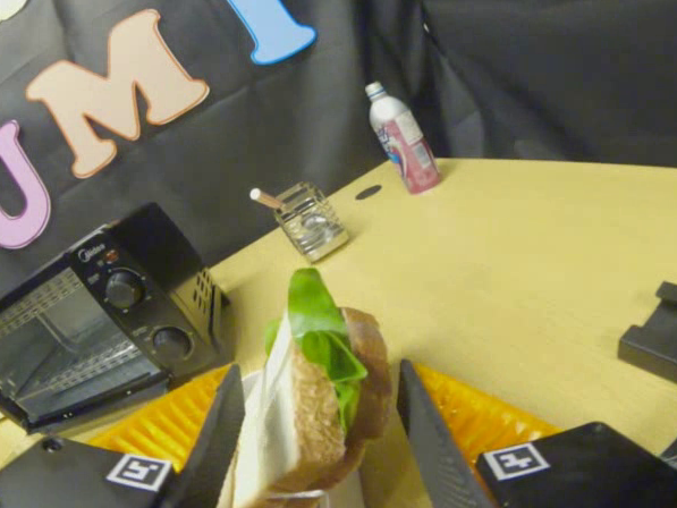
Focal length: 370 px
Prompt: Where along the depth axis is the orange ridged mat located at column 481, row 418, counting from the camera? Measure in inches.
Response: Its depth is about 4.0 inches.

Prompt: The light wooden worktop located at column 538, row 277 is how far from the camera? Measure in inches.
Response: About 10.8 inches.

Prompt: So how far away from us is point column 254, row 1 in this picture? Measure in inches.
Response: About 24.8 inches.

